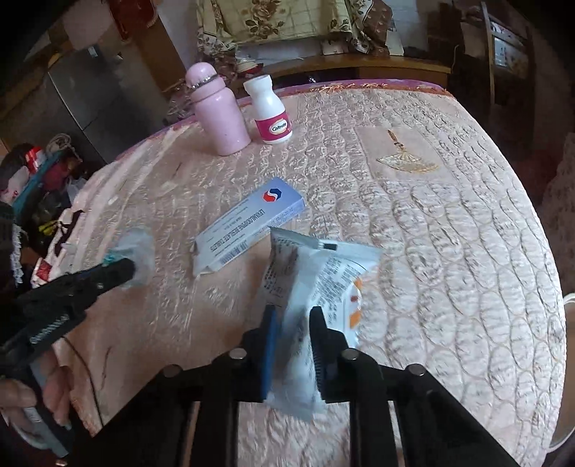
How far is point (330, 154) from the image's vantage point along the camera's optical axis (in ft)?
0.85

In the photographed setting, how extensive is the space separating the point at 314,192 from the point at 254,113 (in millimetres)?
166

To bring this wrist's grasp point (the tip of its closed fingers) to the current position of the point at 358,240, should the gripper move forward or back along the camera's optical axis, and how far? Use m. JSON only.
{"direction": "forward", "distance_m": 0.053}

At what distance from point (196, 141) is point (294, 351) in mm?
499

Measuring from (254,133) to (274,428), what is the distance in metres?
0.42

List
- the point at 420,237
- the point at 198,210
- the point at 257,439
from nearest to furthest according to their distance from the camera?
the point at 257,439 < the point at 420,237 < the point at 198,210

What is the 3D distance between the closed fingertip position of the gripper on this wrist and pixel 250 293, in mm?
64

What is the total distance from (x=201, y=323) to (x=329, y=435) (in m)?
0.14

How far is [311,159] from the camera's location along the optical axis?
26.5 cm

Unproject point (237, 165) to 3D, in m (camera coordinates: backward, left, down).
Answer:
(-0.304, 0.081, -0.130)

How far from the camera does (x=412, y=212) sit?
0.597ft

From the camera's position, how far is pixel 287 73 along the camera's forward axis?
3.224 ft

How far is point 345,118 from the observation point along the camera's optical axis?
1.015 feet

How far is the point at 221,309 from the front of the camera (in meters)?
0.18

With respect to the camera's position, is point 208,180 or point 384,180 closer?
point 384,180

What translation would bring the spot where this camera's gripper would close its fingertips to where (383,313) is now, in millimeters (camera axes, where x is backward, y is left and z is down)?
(-15, -65, 7)

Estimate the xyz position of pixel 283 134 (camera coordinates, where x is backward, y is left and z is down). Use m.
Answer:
(-0.298, 0.012, -0.178)

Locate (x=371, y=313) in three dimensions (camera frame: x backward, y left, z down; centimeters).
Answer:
(-14.8, -5.8, 4.3)

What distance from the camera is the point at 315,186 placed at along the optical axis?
231 millimetres

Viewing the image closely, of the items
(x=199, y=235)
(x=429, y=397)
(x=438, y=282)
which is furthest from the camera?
(x=199, y=235)

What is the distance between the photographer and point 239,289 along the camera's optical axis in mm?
187

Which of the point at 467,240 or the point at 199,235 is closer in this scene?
the point at 467,240

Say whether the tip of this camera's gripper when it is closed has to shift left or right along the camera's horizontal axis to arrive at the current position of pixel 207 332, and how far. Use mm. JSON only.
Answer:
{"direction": "left", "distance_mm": 73}

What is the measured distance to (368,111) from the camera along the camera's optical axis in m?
0.31

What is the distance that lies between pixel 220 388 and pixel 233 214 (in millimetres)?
175

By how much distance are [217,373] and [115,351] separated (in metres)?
0.24

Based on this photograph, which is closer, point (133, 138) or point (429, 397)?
point (429, 397)
